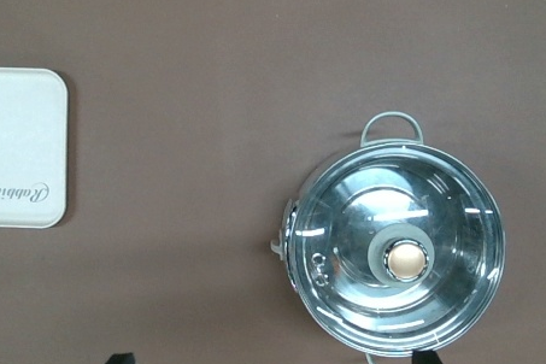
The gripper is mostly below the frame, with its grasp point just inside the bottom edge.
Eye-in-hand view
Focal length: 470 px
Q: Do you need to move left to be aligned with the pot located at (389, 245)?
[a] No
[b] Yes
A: a
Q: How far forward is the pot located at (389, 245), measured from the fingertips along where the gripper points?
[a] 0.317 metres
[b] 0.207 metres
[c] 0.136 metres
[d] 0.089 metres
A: a
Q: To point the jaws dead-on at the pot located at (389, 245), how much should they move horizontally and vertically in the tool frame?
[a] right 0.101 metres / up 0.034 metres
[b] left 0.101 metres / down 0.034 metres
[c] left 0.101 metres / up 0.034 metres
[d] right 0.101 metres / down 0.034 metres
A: d
